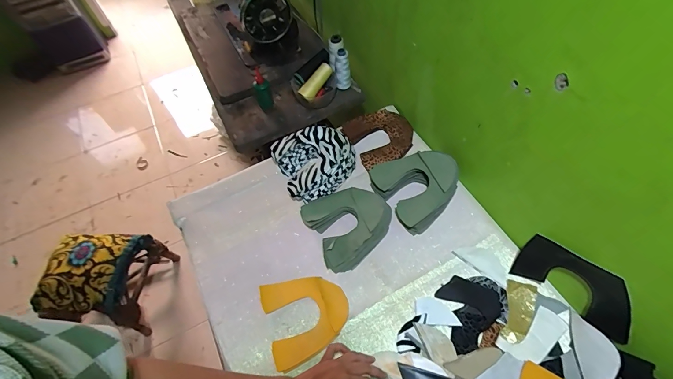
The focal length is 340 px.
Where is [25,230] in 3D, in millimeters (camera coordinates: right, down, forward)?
(-1403, 184, 1521)

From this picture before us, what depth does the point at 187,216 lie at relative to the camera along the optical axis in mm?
741

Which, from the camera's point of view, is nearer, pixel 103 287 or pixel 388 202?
pixel 388 202

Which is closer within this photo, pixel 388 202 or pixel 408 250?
pixel 408 250

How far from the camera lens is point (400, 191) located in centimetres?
76.5

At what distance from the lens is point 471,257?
666 mm

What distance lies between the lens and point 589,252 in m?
0.517

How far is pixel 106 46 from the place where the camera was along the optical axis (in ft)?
7.226

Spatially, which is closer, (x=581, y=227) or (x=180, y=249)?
(x=581, y=227)

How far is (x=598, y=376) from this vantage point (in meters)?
0.526

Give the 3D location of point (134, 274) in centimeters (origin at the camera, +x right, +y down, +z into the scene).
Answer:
(-80.4, 34.0, 134.5)

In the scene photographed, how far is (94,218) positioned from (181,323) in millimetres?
670

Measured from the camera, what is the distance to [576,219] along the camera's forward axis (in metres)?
0.519

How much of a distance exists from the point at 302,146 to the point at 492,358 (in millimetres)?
559

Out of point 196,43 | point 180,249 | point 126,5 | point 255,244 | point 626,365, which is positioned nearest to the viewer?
point 626,365

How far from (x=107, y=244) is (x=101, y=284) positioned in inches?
5.22

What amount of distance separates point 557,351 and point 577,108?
41.1 centimetres

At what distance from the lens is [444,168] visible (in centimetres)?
72.2

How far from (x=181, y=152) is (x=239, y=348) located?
1408 mm

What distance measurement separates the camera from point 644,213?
0.425 meters

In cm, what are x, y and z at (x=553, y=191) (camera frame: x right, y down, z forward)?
(34.8, 0.4, 54.1)

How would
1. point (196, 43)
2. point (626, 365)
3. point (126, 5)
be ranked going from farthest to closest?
point (126, 5) → point (196, 43) → point (626, 365)

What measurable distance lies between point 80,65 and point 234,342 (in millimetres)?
2179
